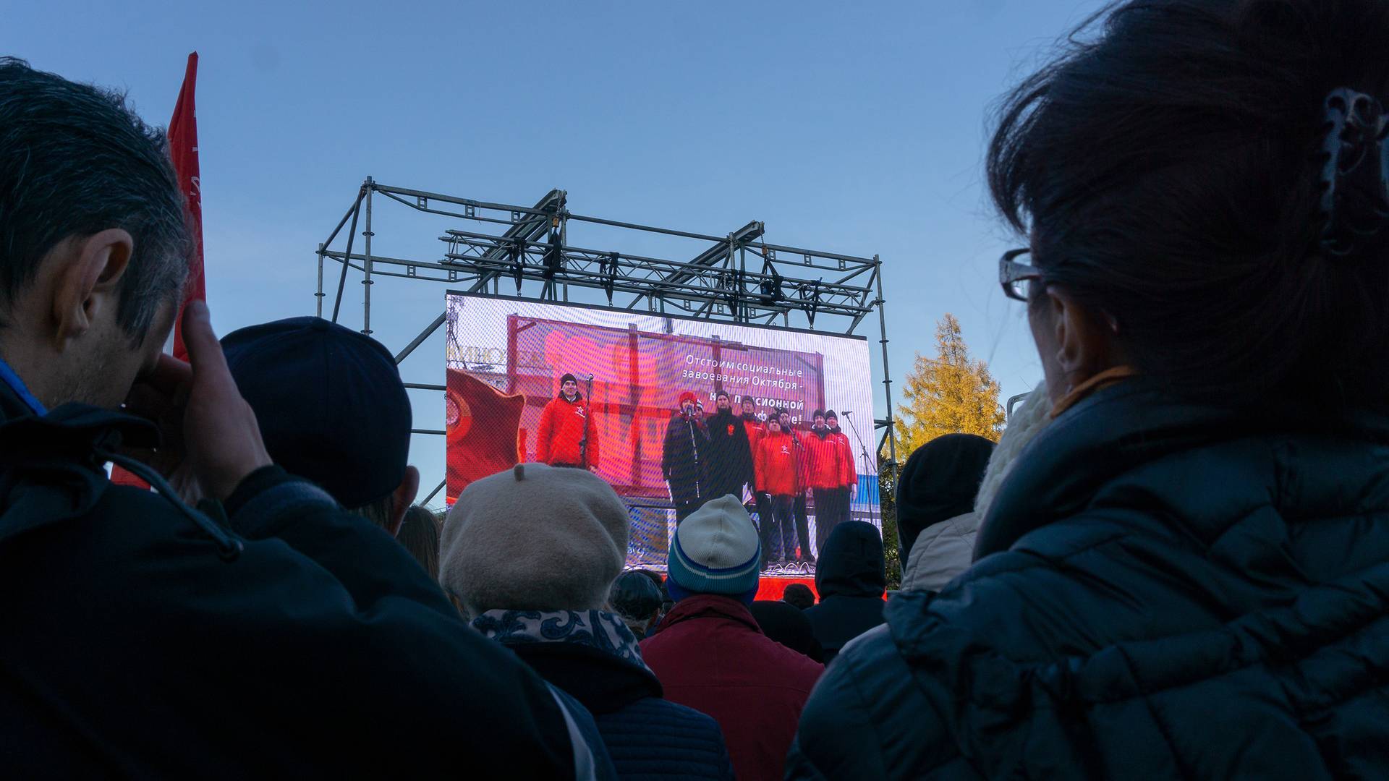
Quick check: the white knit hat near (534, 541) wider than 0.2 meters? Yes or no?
Yes
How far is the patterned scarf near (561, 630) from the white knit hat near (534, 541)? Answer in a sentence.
In the real scene, the patterned scarf near (561, 630) and the white knit hat near (534, 541) are separated by 0.13 meters, point to point.
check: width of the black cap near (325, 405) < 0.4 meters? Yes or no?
Yes
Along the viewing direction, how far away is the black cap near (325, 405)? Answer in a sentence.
The z-distance from the camera to the black cap near (325, 405) is 1.68 meters.
